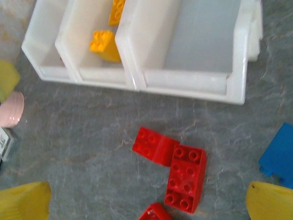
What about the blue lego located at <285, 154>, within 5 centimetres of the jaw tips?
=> Nope.
